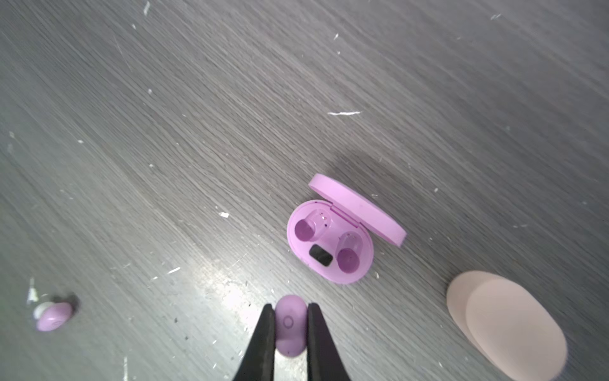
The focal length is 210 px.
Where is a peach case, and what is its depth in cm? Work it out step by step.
Location: (507, 323)
Edges: (480, 352), (534, 298)
Apparent size = √((534 − 480)² + (352 − 298)²) = 76 px
Physical size ≈ 4.2 cm
Distance from the camera = focal length × physical size ÷ apparent size = 210 × 4.2 ÷ 76 = 11.6 cm
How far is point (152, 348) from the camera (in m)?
0.167
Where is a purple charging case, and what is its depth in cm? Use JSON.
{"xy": [329, 243], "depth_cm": 13.9}
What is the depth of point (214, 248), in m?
0.165
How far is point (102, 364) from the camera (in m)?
0.170
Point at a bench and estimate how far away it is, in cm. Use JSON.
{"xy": [197, 98], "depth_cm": 17.2}
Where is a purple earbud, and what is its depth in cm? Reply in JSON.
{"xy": [289, 324], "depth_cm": 8.2}
